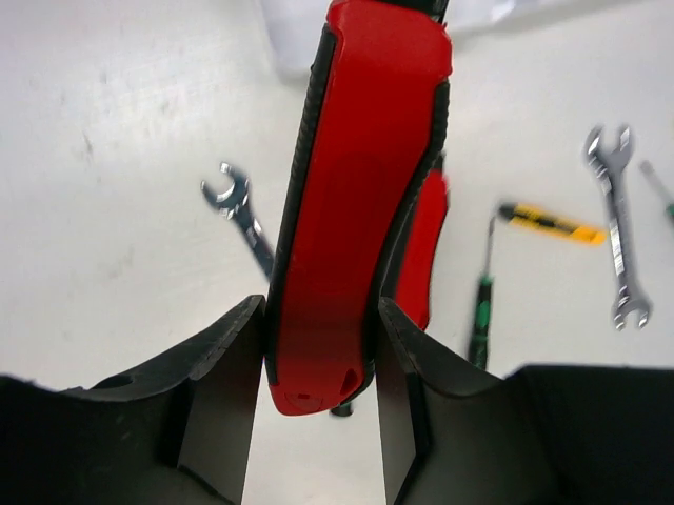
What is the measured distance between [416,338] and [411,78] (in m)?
0.060

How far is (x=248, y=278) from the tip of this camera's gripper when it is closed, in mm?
173

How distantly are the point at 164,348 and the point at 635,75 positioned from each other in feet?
1.386

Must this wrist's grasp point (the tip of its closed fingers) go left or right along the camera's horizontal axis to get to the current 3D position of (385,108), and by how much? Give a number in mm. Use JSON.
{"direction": "right", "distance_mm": 17}

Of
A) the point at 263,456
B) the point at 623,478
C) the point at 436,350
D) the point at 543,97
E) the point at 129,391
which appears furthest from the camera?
the point at 263,456

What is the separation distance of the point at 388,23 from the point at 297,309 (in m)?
0.078

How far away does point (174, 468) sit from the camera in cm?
6.7

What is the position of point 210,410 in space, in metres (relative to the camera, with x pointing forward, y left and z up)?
(0.084, 0.025, -0.031)

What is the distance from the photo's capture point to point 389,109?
9.0cm

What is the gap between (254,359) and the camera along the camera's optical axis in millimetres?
128

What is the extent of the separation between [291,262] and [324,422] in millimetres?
271

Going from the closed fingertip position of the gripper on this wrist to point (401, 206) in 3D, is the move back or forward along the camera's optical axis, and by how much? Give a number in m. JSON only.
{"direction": "back", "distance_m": 0.046}

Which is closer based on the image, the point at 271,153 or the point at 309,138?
the point at 309,138

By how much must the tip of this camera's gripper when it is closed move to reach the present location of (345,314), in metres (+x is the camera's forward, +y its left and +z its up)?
(-0.025, -0.009, 0.000)

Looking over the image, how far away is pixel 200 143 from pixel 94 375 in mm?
194

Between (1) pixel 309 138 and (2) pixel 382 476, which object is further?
(2) pixel 382 476

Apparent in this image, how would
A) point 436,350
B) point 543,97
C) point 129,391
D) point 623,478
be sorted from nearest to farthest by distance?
1. point 623,478
2. point 129,391
3. point 436,350
4. point 543,97

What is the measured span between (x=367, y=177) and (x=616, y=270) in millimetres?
349

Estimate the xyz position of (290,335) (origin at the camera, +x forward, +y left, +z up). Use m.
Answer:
(0.130, 0.013, -0.024)

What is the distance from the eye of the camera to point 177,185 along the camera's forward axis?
11.45 inches

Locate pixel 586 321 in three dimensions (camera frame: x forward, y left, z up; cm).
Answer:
(36.0, -22.4, -5.5)

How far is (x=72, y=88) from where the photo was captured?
268 mm

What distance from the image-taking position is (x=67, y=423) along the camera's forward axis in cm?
4.4

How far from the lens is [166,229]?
0.973 feet

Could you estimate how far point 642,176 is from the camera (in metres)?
0.336

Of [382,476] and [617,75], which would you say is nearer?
[617,75]

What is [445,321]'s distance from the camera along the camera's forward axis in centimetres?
34.2
